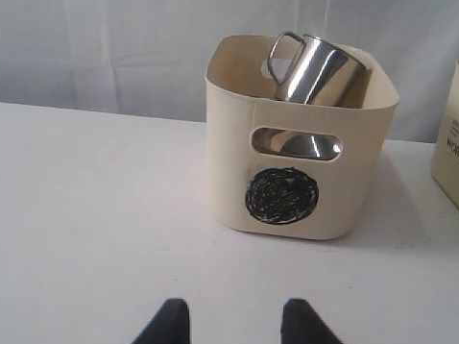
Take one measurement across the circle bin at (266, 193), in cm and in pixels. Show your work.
True size ≈ 15.6 cm
Edge pixels: (207, 128), (380, 149)
Size in the image = √((380 − 207)² + (149 − 128)²) = 174 px
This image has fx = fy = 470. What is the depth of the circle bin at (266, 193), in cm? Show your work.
Distance from the camera = focal length × true size ÷ size in the image = 470 × 15.6 ÷ 174 = 42.1 cm
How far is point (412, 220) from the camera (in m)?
0.532
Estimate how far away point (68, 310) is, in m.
0.362
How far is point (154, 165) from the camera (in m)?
0.591
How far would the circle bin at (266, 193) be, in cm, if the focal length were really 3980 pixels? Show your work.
Distance from the camera = focal length × true size ÷ size in the image = 3980 × 15.6 ÷ 174 = 356.8 cm
